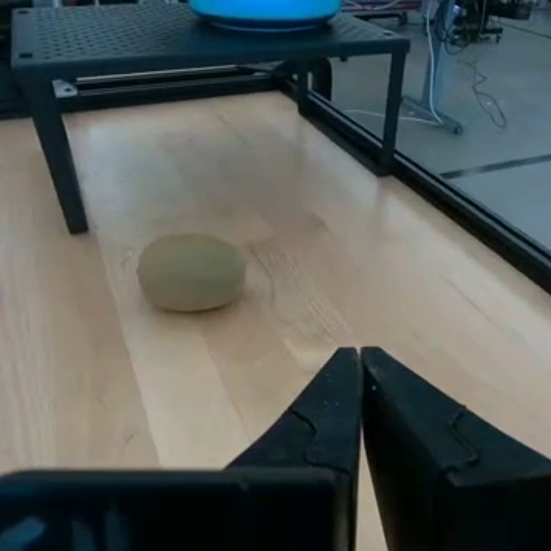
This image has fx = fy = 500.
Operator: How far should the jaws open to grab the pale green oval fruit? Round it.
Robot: Maybe 7 cm.
